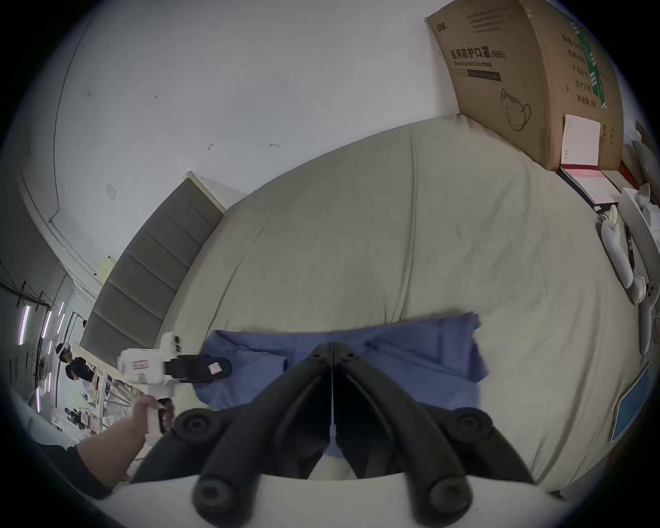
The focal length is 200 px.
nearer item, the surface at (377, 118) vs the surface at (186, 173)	The surface at (377, 118).
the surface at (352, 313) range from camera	0.289 m.
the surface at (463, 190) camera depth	0.324 m.
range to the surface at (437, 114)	0.637 m.
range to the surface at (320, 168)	0.747 m.
